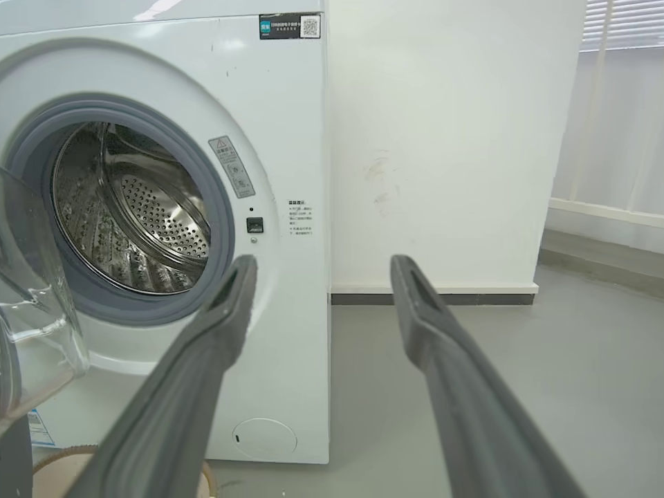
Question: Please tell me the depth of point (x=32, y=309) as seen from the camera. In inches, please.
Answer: Maybe 11.3 inches.

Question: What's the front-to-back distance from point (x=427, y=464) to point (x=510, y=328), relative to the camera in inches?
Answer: The gap is 15.8 inches.

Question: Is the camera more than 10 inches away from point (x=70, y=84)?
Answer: Yes

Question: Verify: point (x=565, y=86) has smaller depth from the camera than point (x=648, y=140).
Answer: Yes

